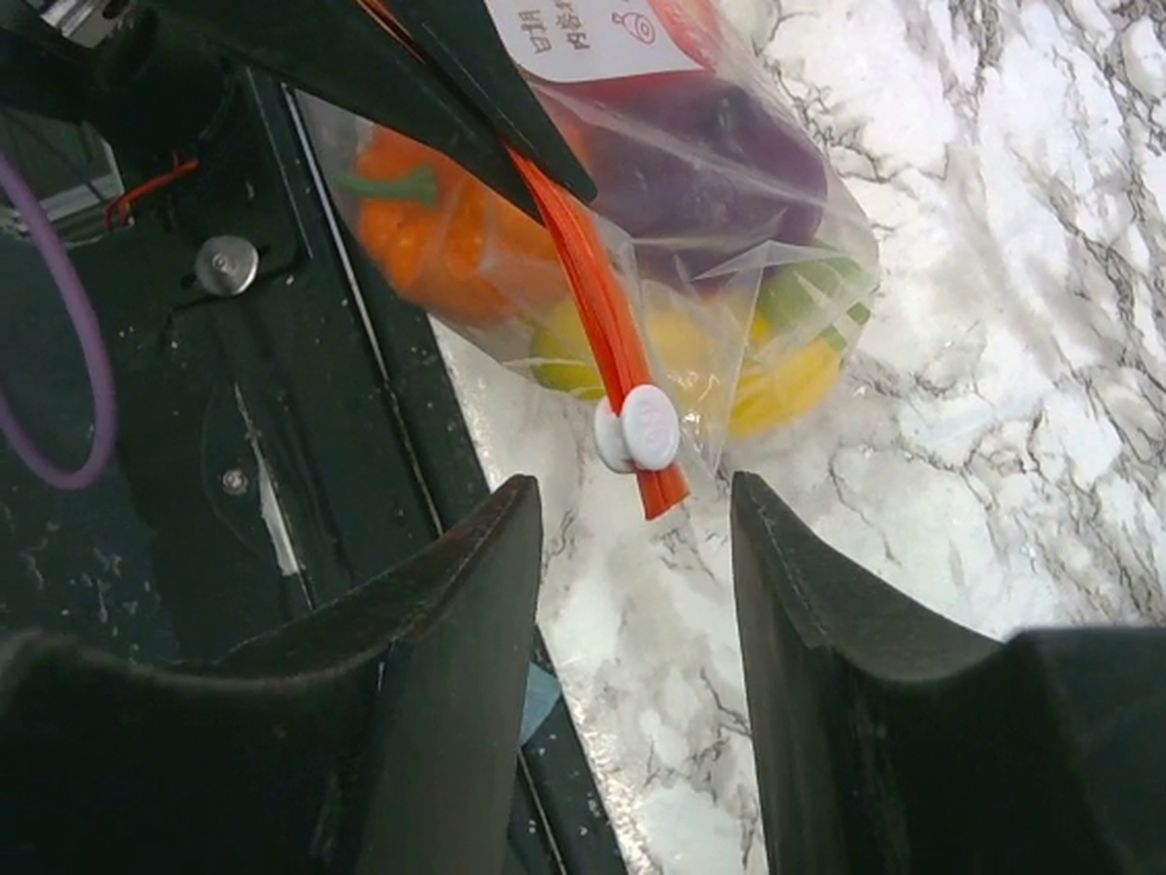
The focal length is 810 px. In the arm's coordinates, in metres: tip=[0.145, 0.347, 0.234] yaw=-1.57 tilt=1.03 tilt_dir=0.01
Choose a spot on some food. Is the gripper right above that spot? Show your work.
Food: at (724, 176)
Going straight down, the gripper lands at: (634, 490)
Error right in the picture ≈ 0.021 m
Error up in the picture ≈ 0.085 m
Picture right, in the arm's axes = (cos(yaw), sin(yaw)) = (cos(-1.57), sin(-1.57)) = (0.001, -1.000)
Picture up, in the arm's axes = (-sin(yaw), cos(yaw)) = (1.000, 0.001)
Move = error right * picture right + error up * picture up = 0.021 * (0.001, -1.000) + 0.085 * (1.000, 0.001) = (0.085, -0.021) m
Goal = tip + move = (0.145, 0.347) + (0.085, -0.021) = (0.230, 0.326) m
Length of the move = sqrt(0.085^2 + (-0.021)^2) = 0.088 m
Lined up (within 0.02 m)? 0.088 >= 0.02, so no
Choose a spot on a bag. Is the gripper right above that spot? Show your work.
Bag: at (737, 245)
Going straight down, the gripper lands at: (634, 490)
Error right in the picture ≈ 0.024 m
Error up in the picture ≈ 0.068 m
Picture right, in the arm's axes = (cos(yaw), sin(yaw)) = (cos(-1.57), sin(-1.57)) = (0.001, -1.000)
Picture up, in the arm's axes = (-sin(yaw), cos(yaw)) = (1.000, 0.001)
Move = error right * picture right + error up * picture up = 0.024 * (0.001, -1.000) + 0.068 * (1.000, 0.001) = (0.068, -0.024) m
Goal = tip + move = (0.145, 0.347) + (0.068, -0.024) = (0.213, 0.323) m
Length of the move = sqrt(0.068^2 + (-0.024)^2) = 0.072 m
Lined up (within 0.02 m)? 0.072 >= 0.02, so no
